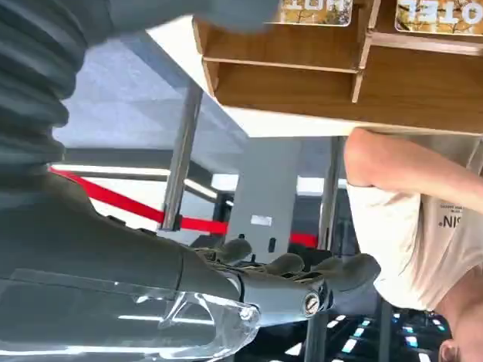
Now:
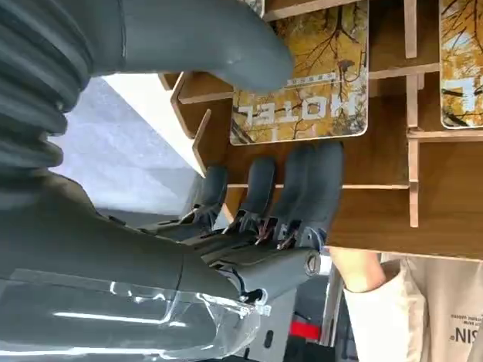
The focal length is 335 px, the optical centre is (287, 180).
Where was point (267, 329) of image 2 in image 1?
[270, 237]
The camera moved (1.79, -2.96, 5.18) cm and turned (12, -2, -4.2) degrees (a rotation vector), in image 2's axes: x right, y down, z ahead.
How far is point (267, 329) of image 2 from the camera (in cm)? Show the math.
In image 1: (270, 237)
Lens distortion: small
Corrected for the turn = (270, 237) rotated by (-12, 2, 4.2) degrees = (274, 312)
Parallax in y = 312 − 329 = -17 px
Pixels from centre = 312 − 180 = 132 px
Depth = (focal length × move down − pixels from centre × move ahead) / parallax = (335 × (-2.96) − 132 × 5.18) / (-17) = (-991.6 − 683.76) / (-17) = -1675.36 / (-17) = 98.6 cm
